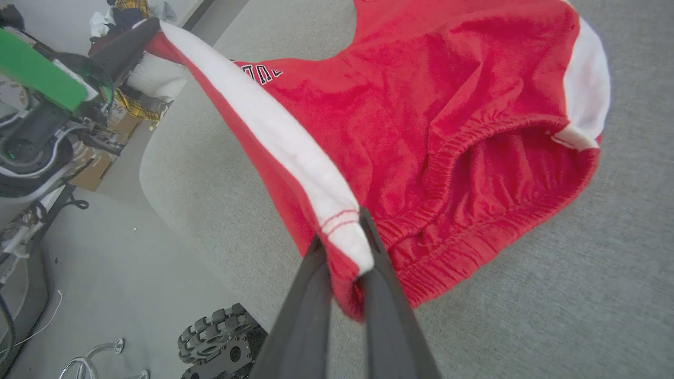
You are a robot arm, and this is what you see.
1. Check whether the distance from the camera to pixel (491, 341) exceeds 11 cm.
yes
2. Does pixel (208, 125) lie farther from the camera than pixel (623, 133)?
yes
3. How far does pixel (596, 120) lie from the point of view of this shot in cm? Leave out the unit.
14.7
